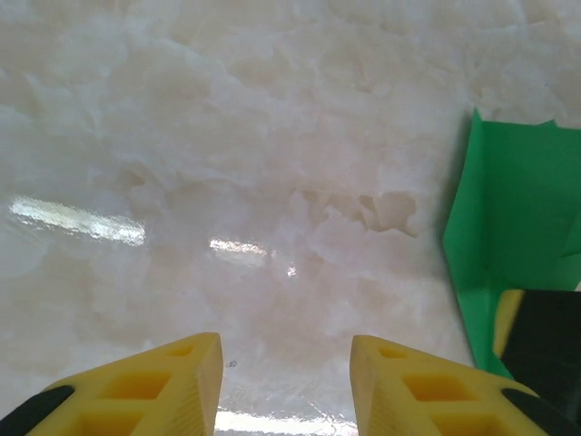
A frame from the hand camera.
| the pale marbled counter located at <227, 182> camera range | 19 cm. |
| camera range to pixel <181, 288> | 19 cm. |
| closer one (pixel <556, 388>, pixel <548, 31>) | Pixel <556, 388>. |
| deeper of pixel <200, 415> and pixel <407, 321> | Pixel <407, 321>. |
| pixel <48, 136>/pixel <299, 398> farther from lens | Pixel <299, 398>. |
